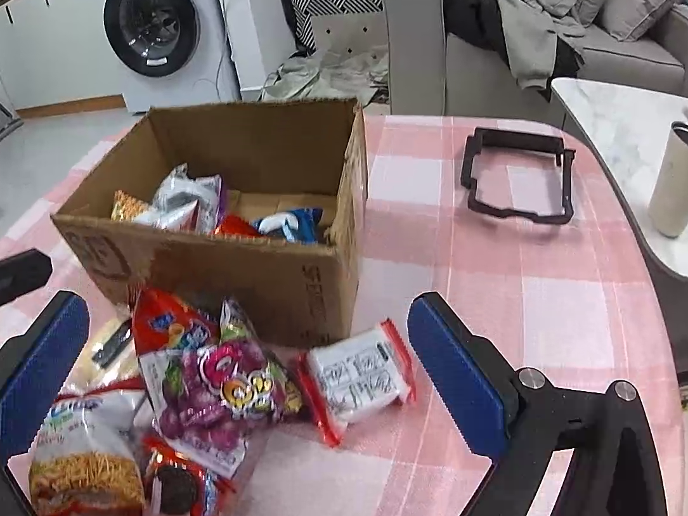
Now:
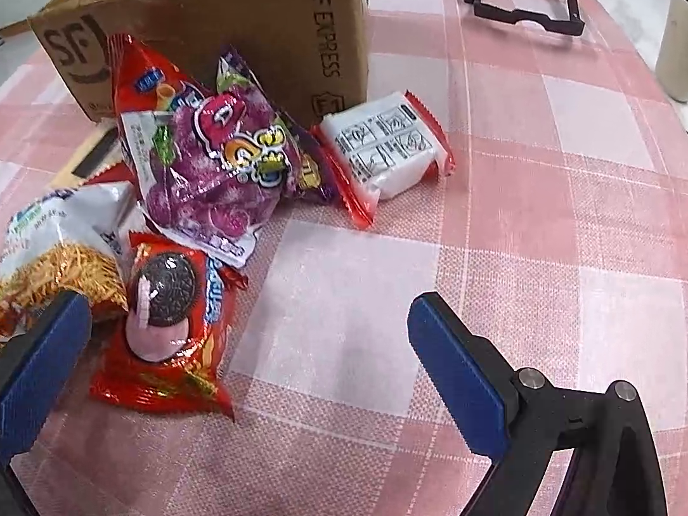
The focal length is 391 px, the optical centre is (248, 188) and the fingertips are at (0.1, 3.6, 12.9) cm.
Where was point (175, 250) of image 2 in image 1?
[181, 461]
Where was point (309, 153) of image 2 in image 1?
[293, 381]
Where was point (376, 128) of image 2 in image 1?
[352, 368]
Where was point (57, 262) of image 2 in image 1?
[90, 465]
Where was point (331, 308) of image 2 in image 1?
[302, 507]
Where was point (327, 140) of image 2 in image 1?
[310, 372]
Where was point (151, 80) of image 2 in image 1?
[164, 322]
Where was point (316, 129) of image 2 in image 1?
[302, 361]
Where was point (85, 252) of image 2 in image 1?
[112, 461]
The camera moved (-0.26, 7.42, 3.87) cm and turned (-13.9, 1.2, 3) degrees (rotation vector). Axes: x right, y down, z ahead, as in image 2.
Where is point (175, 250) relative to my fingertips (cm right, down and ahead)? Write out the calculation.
Same point in image 1: (181, 461)
Lens distortion: too large to triangulate
Estimated depth: about 14.6 cm
Right of the camera = (x - centre x) * depth / focal length = (175 - 248) * 14.6 / 391 = -2.7 cm
Down from the camera = (y - centre y) * depth / focal length = (250 - 188) * 14.6 / 391 = 2.3 cm
Offset = (right, down, depth) - fingertips = (-2.7, 2.3, 14.6) - (0.1, 3.6, 12.9) = (-2.8, -1.3, 1.7) cm
Is that point where the fingertips would close? no
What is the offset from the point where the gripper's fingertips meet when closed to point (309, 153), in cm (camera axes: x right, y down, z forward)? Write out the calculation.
Same point in image 1: (293, 381)
Lens distortion: too large to triangulate
Estimated depth: about 18.2 cm
Right of the camera = (x - centre x) * depth / focal length = (309 - 248) * 18.2 / 391 = 2.8 cm
Down from the camera = (y - centre y) * depth / focal length = (153 - 188) * 18.2 / 391 = -1.6 cm
Offset = (right, down, depth) - fingertips = (2.8, -1.6, 18.2) - (0.1, 3.6, 12.9) = (2.7, -5.2, 5.3) cm
Is that point where the fingertips would close? no
